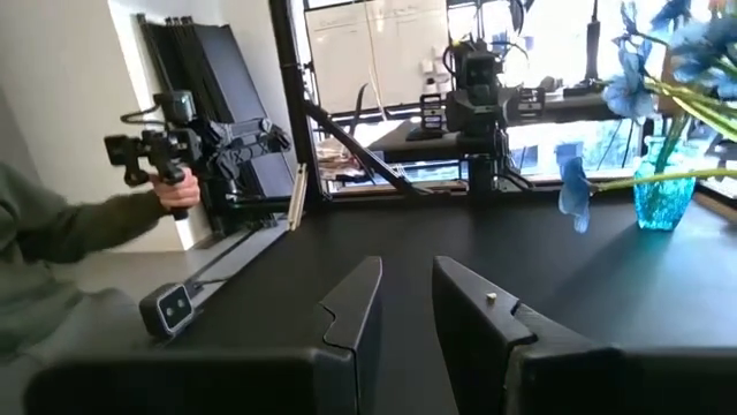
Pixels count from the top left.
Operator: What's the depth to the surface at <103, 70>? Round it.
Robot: about 2.9 m
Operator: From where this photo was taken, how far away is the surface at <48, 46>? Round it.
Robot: about 2.9 m
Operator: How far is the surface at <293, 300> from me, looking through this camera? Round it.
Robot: about 0.5 m
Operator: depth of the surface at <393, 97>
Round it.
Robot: about 3.5 m
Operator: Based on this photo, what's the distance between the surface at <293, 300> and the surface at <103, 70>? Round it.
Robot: about 3.4 m
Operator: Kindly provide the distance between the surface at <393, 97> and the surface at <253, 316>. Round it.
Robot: about 3.3 m
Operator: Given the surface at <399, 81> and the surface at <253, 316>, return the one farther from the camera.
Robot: the surface at <399, 81>
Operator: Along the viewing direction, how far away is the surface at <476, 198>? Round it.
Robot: about 0.8 m
